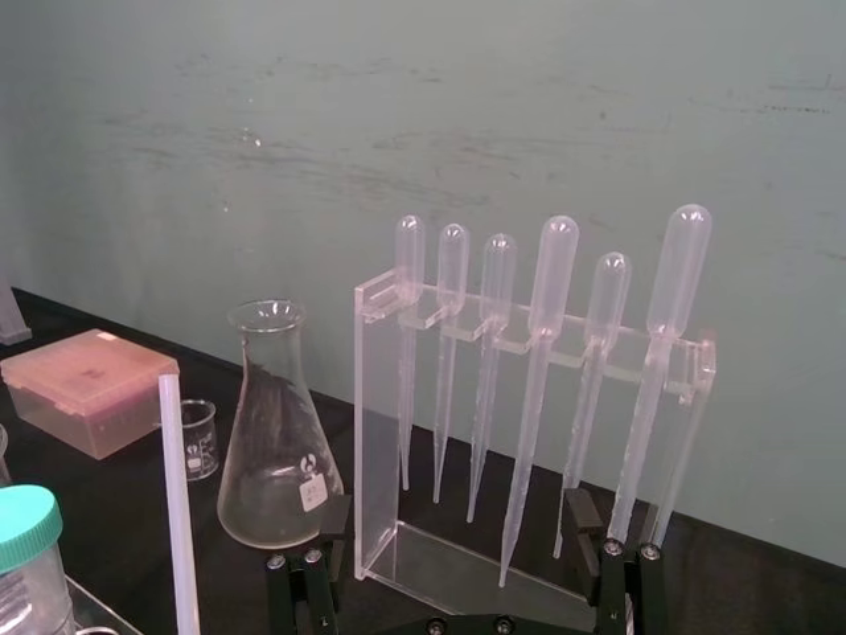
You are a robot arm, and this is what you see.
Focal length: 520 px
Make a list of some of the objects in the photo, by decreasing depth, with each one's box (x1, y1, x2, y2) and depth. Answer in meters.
1. clear acrylic rack: [0, 269, 32, 345]; 0.575 m
2. pink plastic box: [0, 329, 178, 459]; 0.401 m
3. small glass beaker: [181, 400, 219, 482]; 0.401 m
4. glass erlenmeyer flask: [218, 300, 342, 549]; 0.323 m
5. clear acrylic rack: [354, 269, 715, 630]; 0.318 m
6. white plastic stick: [398, 325, 416, 491]; 0.265 m
7. plastic transfer pipette: [395, 216, 424, 491]; 0.238 m
8. plastic transfer pipette: [434, 224, 469, 503]; 0.229 m
9. plastic transfer pipette: [467, 234, 517, 523]; 0.215 m
10. white plastic stick: [608, 336, 673, 544]; 0.214 m
11. plastic transfer pipette: [500, 216, 579, 587]; 0.199 m
12. plastic transfer pipette: [554, 253, 631, 558]; 0.198 m
13. white plastic stick: [159, 374, 200, 635]; 0.191 m
14. clear jar teal lid: [0, 486, 62, 574]; 0.191 m
15. plastic transfer pipette: [608, 205, 711, 544]; 0.187 m

